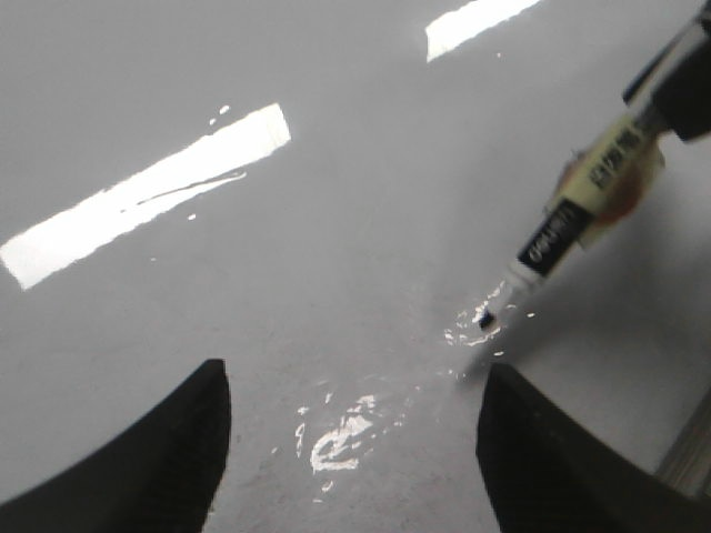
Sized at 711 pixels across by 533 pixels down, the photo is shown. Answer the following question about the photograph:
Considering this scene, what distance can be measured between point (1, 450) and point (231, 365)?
0.240 ft

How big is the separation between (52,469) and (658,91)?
227 mm

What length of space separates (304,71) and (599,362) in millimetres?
191

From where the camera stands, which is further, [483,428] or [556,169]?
[556,169]

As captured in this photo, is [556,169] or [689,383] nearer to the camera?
[689,383]

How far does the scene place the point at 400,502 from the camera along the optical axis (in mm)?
195

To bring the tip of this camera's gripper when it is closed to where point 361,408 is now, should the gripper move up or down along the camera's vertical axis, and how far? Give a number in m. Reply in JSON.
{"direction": "down", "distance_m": 0.028}

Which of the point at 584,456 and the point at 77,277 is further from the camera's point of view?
the point at 77,277

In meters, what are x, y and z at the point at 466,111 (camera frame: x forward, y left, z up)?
(0.288, -0.058, 0.070)

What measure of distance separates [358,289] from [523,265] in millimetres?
76

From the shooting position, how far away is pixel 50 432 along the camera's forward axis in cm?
17.6

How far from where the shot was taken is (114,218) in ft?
0.683

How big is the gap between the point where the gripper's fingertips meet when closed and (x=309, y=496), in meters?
0.091

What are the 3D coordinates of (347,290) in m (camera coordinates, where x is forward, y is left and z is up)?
(0.224, 0.004, -0.019)

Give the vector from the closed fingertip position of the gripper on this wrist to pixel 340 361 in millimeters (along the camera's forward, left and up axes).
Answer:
(95, 6, -12)

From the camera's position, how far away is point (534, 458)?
0.285ft

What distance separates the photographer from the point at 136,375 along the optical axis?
18.9 cm

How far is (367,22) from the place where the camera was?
0.293 metres

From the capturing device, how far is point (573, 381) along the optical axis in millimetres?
236

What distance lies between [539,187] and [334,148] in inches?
4.29

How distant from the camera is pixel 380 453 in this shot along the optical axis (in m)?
0.201

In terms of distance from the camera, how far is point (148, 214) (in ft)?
0.697

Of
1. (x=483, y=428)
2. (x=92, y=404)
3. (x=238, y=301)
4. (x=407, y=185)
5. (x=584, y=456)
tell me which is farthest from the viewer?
(x=407, y=185)

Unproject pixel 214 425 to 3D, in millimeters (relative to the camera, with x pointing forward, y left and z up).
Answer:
(103, 26, -34)

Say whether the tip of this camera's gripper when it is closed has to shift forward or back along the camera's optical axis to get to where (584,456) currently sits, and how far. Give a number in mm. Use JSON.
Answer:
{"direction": "back", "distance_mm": 37}

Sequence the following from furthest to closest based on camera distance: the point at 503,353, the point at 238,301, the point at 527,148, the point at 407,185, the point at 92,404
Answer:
the point at 527,148 > the point at 407,185 > the point at 503,353 > the point at 238,301 > the point at 92,404

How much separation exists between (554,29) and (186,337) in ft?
0.944
